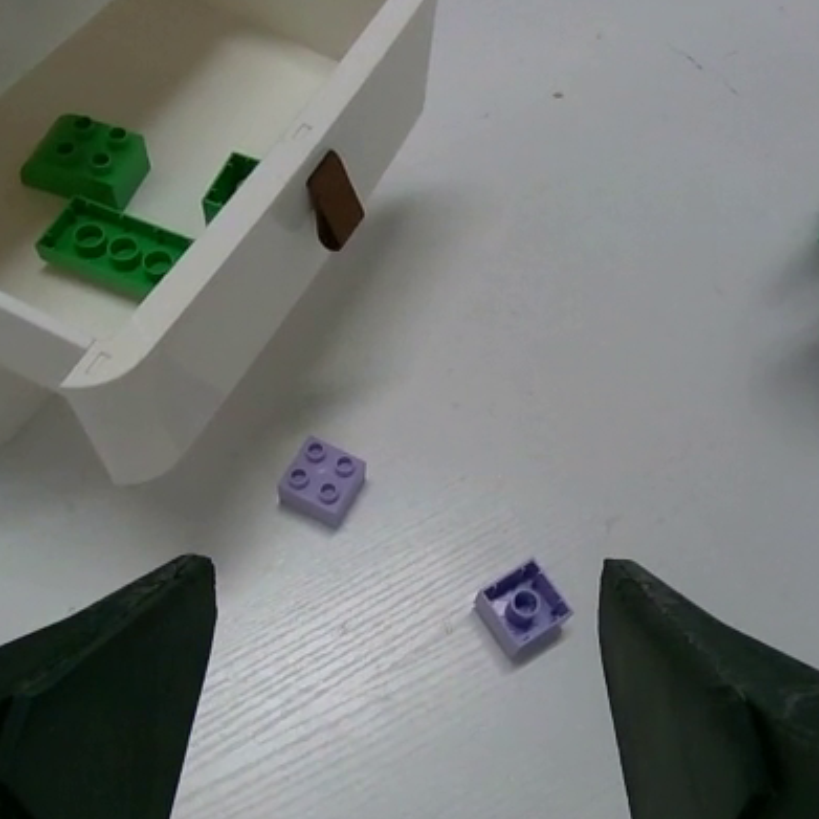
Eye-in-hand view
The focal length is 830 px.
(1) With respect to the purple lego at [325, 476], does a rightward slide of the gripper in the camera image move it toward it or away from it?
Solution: away from it
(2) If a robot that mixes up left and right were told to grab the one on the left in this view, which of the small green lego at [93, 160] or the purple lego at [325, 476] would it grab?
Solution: the purple lego
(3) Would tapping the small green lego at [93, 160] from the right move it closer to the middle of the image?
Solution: no
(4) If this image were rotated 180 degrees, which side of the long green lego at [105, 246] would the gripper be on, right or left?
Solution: left
